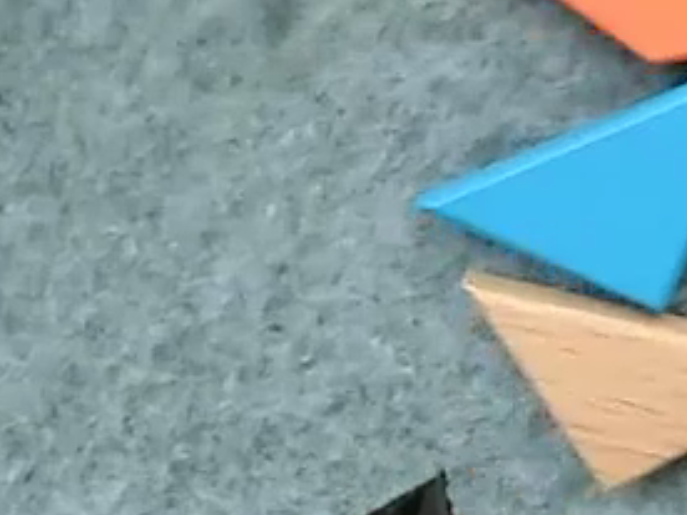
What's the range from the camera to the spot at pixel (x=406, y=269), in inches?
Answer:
Its depth is about 6.1 inches.
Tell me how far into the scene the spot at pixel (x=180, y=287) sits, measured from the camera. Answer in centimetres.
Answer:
The camera is 16.3 centimetres from the spot at pixel (x=180, y=287).
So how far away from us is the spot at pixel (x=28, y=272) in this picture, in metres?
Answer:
0.169 metres, roughly.
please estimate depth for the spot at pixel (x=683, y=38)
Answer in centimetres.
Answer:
The spot at pixel (x=683, y=38) sits about 12.8 centimetres away.
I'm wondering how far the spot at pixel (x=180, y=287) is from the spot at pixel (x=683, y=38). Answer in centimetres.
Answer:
7.7 centimetres
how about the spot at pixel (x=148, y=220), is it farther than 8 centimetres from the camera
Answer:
Yes.
